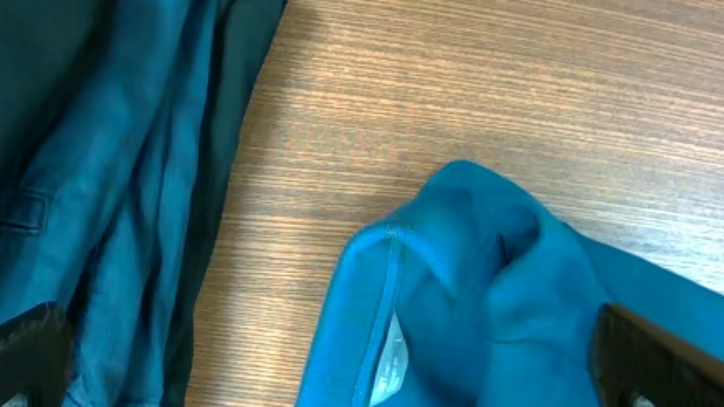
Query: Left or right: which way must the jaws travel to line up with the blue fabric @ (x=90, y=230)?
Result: Left, no doubt.
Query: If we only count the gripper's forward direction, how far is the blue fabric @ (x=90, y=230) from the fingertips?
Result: 8.5cm in the pointing direction.
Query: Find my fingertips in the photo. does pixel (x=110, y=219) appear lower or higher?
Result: Pixel (x=110, y=219) is higher in the photo.
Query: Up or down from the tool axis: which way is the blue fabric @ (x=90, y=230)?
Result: Move down.
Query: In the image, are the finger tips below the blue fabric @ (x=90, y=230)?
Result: Yes.
